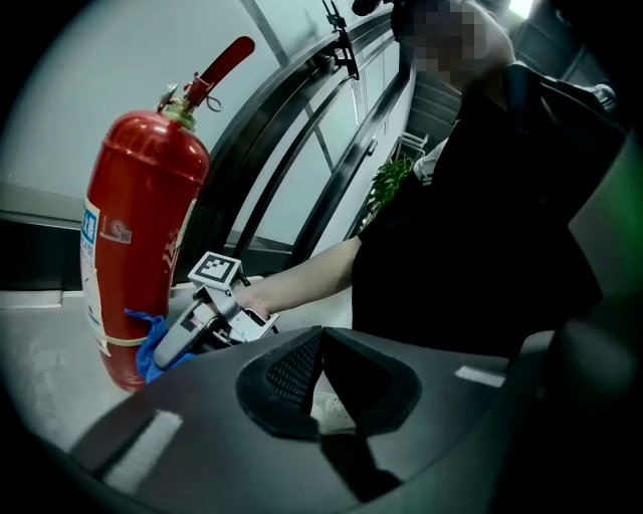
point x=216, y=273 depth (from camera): 20.1 centimeters.
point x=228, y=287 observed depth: 19.4 centimeters.
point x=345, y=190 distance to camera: 122.1 centimeters.
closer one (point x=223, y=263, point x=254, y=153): Point x=223, y=263.
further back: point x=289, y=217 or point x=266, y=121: Point x=289, y=217.
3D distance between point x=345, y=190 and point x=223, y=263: 121.1 centimeters.
